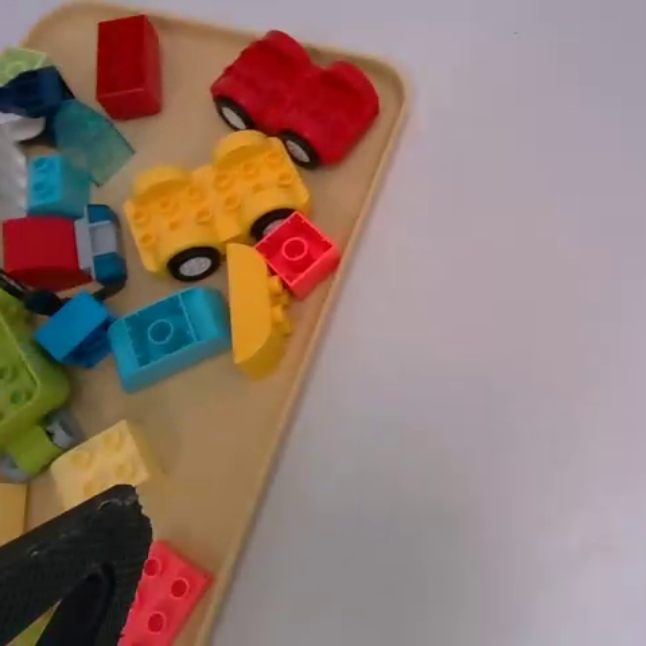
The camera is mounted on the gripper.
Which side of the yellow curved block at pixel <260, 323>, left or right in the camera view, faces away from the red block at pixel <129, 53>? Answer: right
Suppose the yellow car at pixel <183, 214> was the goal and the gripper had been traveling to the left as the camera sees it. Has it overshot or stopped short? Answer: stopped short
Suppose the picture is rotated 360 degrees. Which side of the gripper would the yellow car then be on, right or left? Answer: left
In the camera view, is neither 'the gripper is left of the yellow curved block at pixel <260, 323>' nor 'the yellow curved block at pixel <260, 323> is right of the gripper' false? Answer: no
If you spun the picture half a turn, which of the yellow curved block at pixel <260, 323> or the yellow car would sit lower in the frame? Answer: the yellow car
